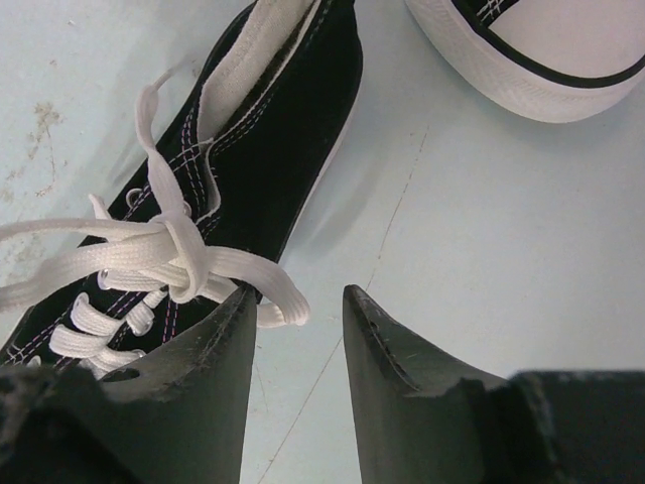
Measure the sideways offset of the shoe at (554, 55) from the jaws. Give it in inches.
4.0 inches right
How far past the fingertips, in the pointing direction, is the shoe at (554, 55) (inches)?
About 3.3 inches
